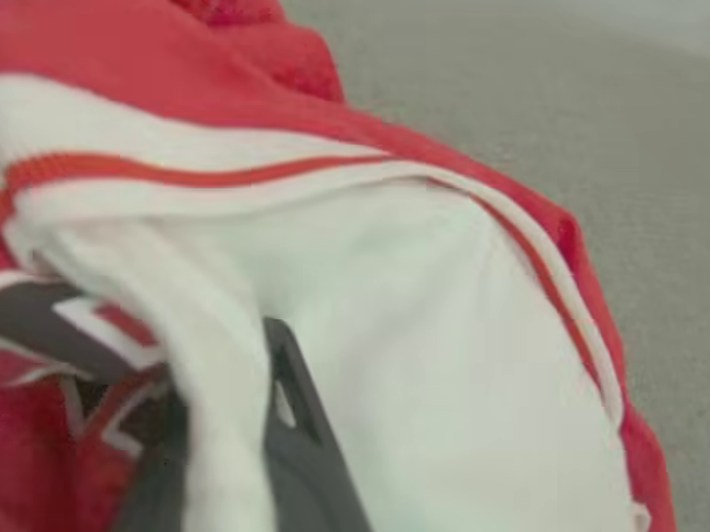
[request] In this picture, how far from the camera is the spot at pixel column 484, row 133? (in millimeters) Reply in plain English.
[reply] 249 millimetres or so.
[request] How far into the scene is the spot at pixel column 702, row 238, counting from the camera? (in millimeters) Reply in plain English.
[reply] It's about 266 millimetres away.
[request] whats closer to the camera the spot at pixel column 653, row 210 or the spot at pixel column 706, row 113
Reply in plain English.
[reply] That would be the spot at pixel column 653, row 210.
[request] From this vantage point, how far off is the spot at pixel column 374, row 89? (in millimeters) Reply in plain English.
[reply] About 242 millimetres.
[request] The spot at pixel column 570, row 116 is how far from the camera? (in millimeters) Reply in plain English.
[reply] I'd estimate 279 millimetres.
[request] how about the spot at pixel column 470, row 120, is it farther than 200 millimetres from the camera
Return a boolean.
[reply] True
